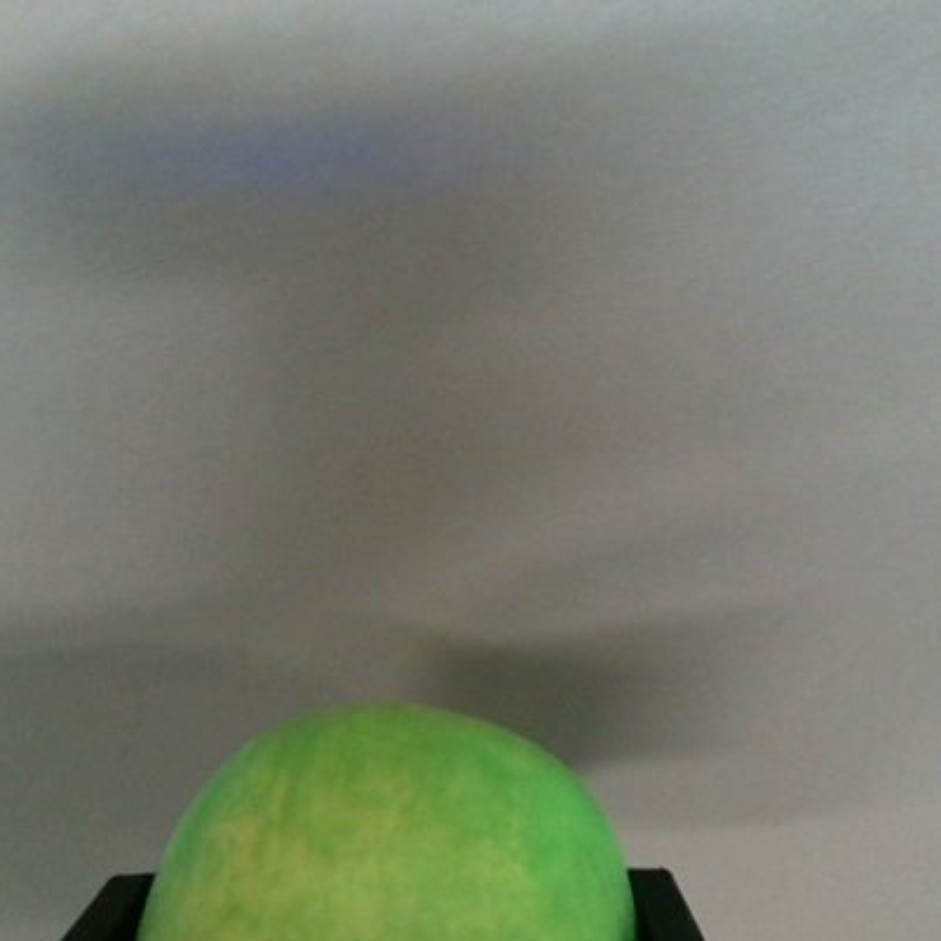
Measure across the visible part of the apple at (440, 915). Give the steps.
True size ≈ 6.8 cm
Edge pixels: (144, 915), (632, 915)
Size in the image = 632 − 144 = 488 px
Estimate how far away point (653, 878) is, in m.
0.144
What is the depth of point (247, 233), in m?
0.141
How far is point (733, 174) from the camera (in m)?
0.136
